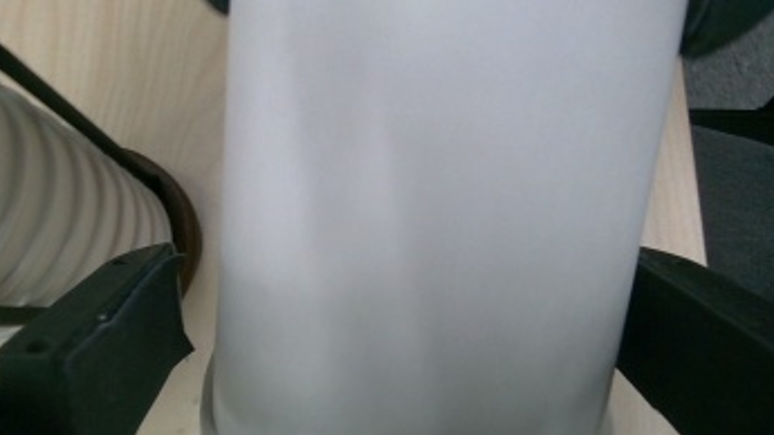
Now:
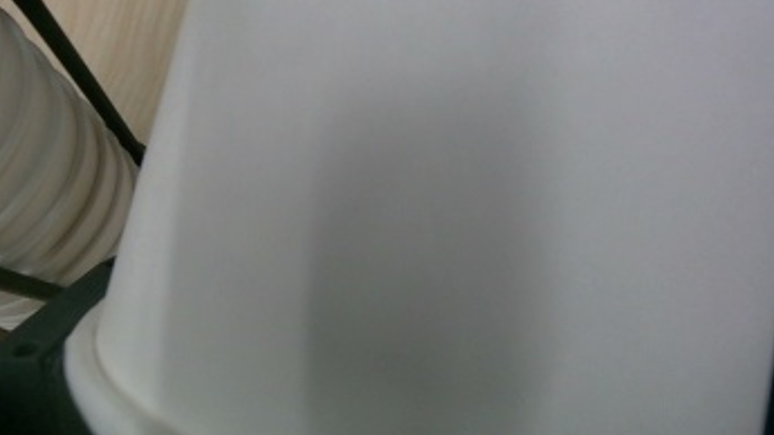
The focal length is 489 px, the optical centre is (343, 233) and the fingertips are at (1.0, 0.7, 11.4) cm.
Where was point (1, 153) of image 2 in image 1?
[10, 213]
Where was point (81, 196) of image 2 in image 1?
[89, 229]
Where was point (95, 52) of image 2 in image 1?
[82, 63]
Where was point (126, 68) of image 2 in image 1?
[114, 76]
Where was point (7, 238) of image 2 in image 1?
[30, 281]
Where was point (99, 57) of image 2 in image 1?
[87, 67]
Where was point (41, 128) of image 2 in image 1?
[41, 179]
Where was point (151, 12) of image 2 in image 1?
[129, 12]
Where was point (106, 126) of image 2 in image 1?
[101, 152]
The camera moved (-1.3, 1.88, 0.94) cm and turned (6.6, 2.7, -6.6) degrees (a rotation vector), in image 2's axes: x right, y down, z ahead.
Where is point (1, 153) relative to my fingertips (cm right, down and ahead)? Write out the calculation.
Same point in image 1: (10, 213)
Lens distortion: small
Without the rotation = (10, 213) rotated by (-6.6, -2.7, 6.6) degrees = (-22, 229)
Parallax in y = 229 − 153 = 76 px
Pixels from centre = 229 − 233 = -4 px
Depth = (focal length × move down − pixels from centre × move ahead) / parallax = (489 × 1.88 − (-4) × 0.94) / 76 = (919.32 − (-3.76)) / 76 = 923.08 / 76 = 12.1 cm
Right of the camera = (x − centre x) × depth / focal length = (1 − 343) × 12.1 / 489 = -8.5 cm
Down from the camera = (y − centre y) × depth / focal length = (153 − 233) × 12.1 / 489 = -2.0 cm
From the fingertips = (right, down, depth) − fingertips = (-8.5, -2.0, 12.1) − (1.0, 0.7, 11.4) = (-9.5, -2.7, 0.7) cm
Between the fingers? no
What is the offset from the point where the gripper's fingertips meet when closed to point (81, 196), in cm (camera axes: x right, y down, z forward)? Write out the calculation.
Same point in image 1: (89, 229)
Lens distortion: small
Without the rotation = (89, 229) rotated by (-6.6, -2.7, 6.6) degrees = (57, 255)
Parallax in y = 255 − 196 = 59 px
Pixels from centre = 255 − 233 = 22 px
Depth = (focal length × move down − pixels from centre × move ahead) / parallax = (489 × 1.88 − 22 × 0.94) / 59 = (919.32 − 20.68) / 59 = 898.64 / 59 = 15.2 cm
Right of the camera = (x − centre x) × depth / focal length = (81 − 343) × 15.2 / 489 = -8.1 cm
Down from the camera = (y − centre y) × depth / focal length = (196 − 233) × 15.2 / 489 = -1.2 cm
From the fingertips = (right, down, depth) − fingertips = (-8.1, -1.2, 15.2) − (1.0, 0.7, 11.4) = (-9.1, -1.9, 3.8) cm
Between the fingers? no
